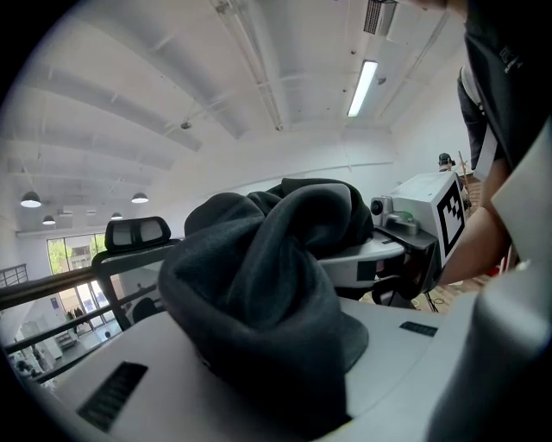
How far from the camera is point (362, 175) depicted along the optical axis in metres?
2.638

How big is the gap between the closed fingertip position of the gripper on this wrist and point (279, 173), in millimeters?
3153

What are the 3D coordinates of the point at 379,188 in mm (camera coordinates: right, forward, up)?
(2465, 2582, 773)

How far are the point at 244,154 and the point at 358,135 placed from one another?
2.927m

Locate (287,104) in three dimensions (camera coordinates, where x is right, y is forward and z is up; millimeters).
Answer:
(232, 2192, 2440)

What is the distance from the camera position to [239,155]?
317.2 cm

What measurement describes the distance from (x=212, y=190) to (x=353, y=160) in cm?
373.6

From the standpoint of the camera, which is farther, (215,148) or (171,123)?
(215,148)

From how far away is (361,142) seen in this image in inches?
100.15

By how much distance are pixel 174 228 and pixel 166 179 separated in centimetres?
173.1

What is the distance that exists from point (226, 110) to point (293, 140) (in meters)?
1.692

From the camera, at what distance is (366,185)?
8.679 ft

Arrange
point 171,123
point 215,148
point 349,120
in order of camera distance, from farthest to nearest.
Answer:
point 215,148
point 349,120
point 171,123

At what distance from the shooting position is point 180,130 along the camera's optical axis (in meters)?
2.476

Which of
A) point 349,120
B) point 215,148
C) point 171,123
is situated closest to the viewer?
point 171,123

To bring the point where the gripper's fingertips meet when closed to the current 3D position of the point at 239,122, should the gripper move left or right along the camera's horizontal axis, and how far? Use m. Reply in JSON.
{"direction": "left", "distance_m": 0.910}

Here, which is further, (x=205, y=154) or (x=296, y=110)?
(x=205, y=154)

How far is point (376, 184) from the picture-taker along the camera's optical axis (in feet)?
8.490

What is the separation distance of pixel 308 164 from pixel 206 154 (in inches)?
113.78

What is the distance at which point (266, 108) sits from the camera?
213.7 centimetres

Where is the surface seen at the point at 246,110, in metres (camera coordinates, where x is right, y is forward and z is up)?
(-0.663, 2.302, 2.430)

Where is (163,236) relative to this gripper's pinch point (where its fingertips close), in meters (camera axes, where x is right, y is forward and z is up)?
(-0.647, 0.488, -0.037)

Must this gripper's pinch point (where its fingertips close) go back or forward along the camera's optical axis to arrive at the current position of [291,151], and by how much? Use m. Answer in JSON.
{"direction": "forward", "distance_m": 2.809}

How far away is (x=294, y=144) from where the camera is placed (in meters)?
2.883

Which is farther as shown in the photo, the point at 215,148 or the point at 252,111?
the point at 215,148

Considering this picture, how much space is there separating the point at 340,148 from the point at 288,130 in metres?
1.341

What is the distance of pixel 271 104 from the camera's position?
2037 millimetres
